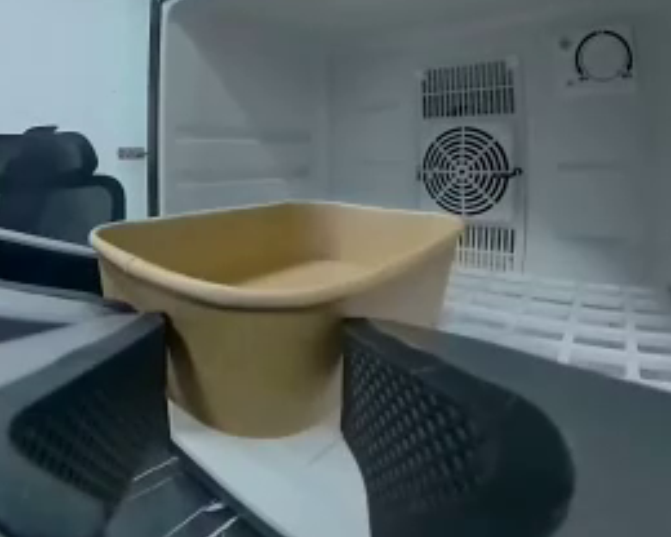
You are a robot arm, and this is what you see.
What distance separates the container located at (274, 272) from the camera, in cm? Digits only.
19.5
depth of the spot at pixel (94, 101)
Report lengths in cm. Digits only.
192.1
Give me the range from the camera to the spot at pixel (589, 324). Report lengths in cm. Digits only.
24.4
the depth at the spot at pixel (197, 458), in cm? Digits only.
35.9
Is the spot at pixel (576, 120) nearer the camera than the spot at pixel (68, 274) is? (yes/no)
no
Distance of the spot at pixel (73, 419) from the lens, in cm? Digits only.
6.1
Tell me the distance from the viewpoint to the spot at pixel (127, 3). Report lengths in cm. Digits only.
181.4
